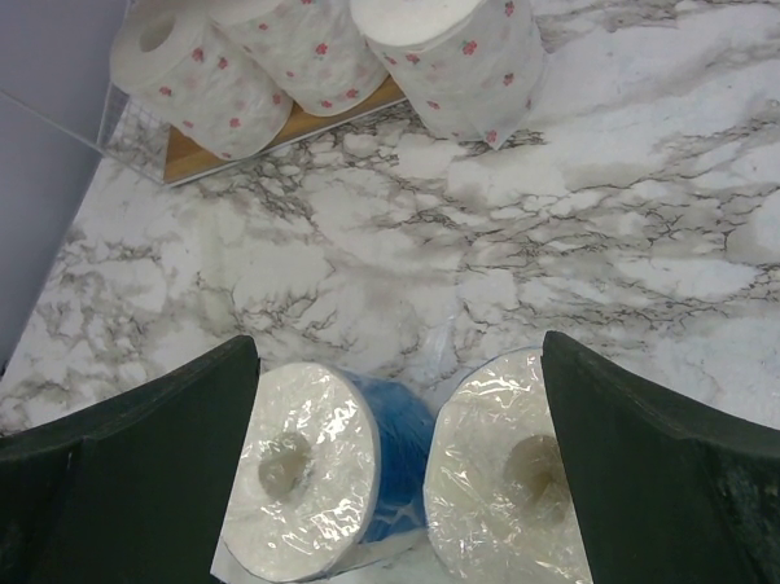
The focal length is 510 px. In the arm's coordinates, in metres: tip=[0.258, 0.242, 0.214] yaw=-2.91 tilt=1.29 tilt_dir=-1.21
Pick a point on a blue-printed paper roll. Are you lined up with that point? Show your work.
Blue-printed paper roll: pixel (334, 452)
Spot straight below the gripper: (494, 396)
Offset right in the image ≈ -0.085 m
Offset up in the image ≈ -0.021 m
Image right, in the arm's axes = (cos(yaw), sin(yaw)) = (cos(-2.91), sin(-2.91)) = (-0.973, -0.230)
Image up, in the arm's axes = (-sin(yaw), cos(yaw)) = (0.230, -0.973)
Move = offset right * image right + offset up * image up = -0.085 * (-0.973, -0.230) + (-0.021) * (0.230, -0.973) = (0.078, 0.040) m
New position = tip + move = (0.258, 0.242) + (0.078, 0.040) = (0.336, 0.282) m
Distance to move = sqrt(0.078^2 + 0.040^2) = 0.088 m
Lined up (within 0.02 m)? 0.088 >= 0.02, so no
